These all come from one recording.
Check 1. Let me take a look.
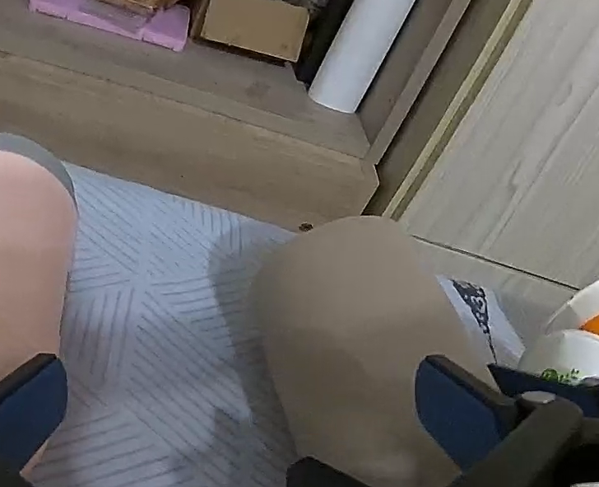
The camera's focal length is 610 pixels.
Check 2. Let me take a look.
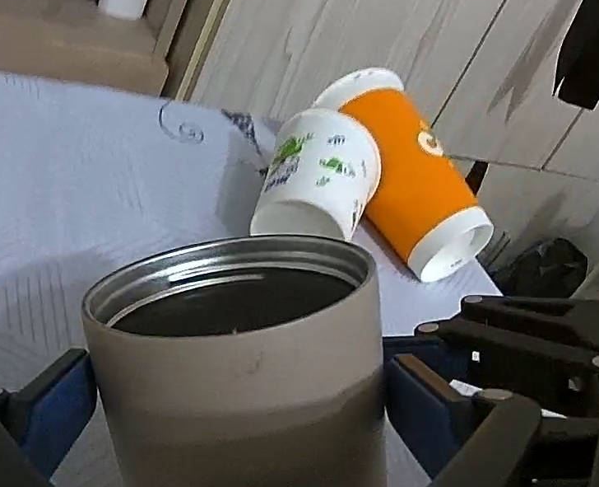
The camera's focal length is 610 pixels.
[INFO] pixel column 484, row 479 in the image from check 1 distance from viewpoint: 7.5 centimetres
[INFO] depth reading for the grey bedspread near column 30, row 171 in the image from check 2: 30.6 centimetres
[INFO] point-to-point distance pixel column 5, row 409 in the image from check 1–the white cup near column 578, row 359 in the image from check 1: 24.3 centimetres
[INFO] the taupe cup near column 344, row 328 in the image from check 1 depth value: 21.0 centimetres
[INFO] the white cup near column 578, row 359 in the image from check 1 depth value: 26.0 centimetres
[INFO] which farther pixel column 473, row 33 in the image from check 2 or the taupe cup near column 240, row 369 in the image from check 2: pixel column 473, row 33 in the image from check 2
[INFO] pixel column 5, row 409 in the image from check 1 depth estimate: 10.4 centimetres
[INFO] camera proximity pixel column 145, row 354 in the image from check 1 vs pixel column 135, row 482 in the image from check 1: pixel column 135, row 482 in the image from check 1
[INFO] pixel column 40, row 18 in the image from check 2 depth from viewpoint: 62.7 centimetres
